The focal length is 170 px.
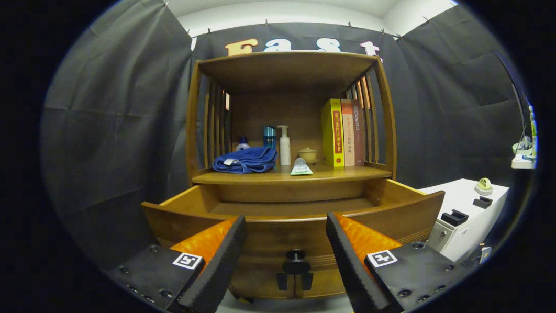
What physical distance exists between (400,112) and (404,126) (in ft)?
0.394

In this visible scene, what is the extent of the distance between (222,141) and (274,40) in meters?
0.970

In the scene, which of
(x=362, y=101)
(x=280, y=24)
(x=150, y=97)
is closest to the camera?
(x=362, y=101)

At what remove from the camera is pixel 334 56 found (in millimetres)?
392

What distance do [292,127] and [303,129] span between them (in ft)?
0.161

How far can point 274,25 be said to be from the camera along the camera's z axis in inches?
38.15

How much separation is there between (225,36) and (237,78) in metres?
0.942

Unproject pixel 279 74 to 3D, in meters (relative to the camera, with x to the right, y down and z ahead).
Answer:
(0.001, -0.328, 0.538)

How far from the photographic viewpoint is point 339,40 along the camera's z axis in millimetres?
940

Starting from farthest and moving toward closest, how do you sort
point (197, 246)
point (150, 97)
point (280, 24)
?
1. point (280, 24)
2. point (150, 97)
3. point (197, 246)

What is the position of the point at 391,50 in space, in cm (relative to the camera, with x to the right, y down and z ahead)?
(92.4, -99.7, 90.5)

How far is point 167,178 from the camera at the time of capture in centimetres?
88.7

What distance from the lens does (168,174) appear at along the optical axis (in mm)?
898

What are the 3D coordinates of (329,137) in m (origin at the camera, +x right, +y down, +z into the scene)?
(0.191, -0.079, 0.614)

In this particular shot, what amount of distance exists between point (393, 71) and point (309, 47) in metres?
0.663

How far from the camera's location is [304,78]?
0.574 metres

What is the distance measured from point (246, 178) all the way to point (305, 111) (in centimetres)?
47.0

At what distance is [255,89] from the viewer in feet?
2.240

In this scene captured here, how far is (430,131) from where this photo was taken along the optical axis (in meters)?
0.898

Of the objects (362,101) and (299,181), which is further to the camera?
(362,101)

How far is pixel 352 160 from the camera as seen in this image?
566 millimetres

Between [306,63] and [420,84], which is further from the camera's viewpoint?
[420,84]
